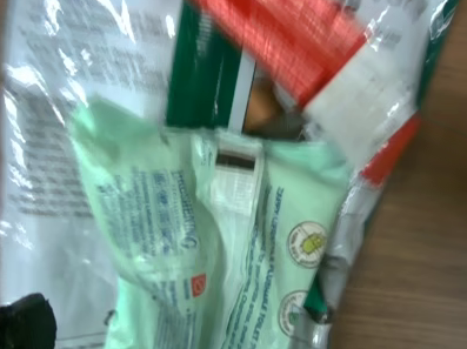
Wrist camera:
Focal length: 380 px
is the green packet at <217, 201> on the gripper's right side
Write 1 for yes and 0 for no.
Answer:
0
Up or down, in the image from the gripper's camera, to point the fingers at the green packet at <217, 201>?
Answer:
Up.
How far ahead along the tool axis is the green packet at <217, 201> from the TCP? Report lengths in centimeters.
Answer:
2 cm.
